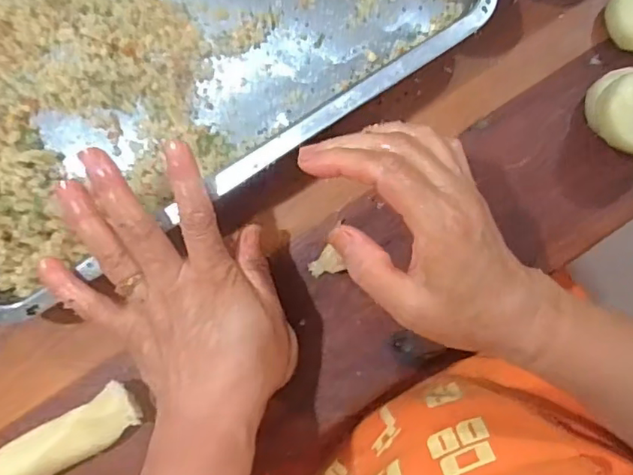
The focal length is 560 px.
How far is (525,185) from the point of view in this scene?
0.368 meters

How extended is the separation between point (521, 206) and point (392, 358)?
0.138m

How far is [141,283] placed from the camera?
367mm

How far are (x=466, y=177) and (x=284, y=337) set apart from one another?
0.151 meters

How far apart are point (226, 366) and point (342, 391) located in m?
0.094

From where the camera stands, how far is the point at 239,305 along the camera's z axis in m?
0.347

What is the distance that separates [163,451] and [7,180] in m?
0.211

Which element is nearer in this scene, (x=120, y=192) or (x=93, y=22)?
(x=120, y=192)

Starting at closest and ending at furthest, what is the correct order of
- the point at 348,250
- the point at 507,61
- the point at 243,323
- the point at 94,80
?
the point at 348,250, the point at 243,323, the point at 507,61, the point at 94,80

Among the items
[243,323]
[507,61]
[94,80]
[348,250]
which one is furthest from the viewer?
[94,80]

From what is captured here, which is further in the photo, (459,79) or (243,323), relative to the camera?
(459,79)

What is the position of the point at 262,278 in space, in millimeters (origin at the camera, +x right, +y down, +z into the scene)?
(-29, 24, 369)

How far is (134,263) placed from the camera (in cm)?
36.4

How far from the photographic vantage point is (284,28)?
0.405 meters

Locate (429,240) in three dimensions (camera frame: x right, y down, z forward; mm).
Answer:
(56, 2, 266)

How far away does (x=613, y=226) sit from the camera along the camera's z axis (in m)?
0.357

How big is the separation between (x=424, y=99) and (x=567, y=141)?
0.353ft

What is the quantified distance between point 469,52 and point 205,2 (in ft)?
0.629

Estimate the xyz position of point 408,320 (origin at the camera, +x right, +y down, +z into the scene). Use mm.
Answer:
(48, 41, 281)

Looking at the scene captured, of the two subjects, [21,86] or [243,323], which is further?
[21,86]

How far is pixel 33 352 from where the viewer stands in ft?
1.412

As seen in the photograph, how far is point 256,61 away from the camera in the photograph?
40.8 cm

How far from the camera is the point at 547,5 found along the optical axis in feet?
1.234
